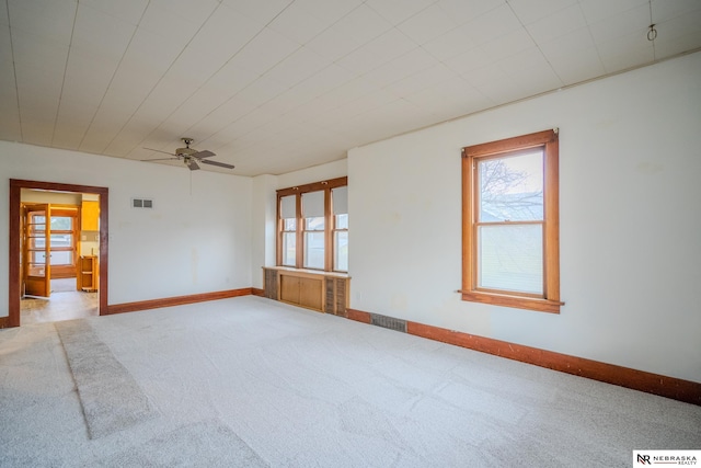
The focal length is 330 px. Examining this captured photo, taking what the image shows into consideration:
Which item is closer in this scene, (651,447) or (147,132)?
(651,447)

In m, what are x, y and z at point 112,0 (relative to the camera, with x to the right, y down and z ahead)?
(-1.55, -1.52, 2.13)

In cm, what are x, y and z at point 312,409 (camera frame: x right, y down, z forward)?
(-30, 141, 262)

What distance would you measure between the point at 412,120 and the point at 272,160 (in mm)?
3094

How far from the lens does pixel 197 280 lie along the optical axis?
7051 mm

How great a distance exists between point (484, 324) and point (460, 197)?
5.20 feet

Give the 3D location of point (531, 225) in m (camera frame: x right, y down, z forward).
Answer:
(2.04, -0.10, 3.68)

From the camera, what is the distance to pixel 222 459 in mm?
2018

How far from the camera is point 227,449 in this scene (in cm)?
212

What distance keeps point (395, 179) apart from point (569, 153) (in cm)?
220

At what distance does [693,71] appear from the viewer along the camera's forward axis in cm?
274

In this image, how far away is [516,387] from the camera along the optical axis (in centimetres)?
302

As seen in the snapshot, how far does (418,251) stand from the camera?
461cm

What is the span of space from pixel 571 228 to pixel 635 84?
140cm

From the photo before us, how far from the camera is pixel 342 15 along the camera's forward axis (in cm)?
230

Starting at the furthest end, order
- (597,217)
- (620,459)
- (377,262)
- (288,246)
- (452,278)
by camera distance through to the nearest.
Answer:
(288,246) > (377,262) > (452,278) > (597,217) > (620,459)

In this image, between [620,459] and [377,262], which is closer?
[620,459]

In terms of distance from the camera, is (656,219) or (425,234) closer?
(656,219)

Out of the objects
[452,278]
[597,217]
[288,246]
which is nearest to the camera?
[597,217]

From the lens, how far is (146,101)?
364 centimetres

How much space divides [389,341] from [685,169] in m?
3.43

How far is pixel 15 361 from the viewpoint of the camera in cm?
362

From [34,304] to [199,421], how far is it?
7.02 meters
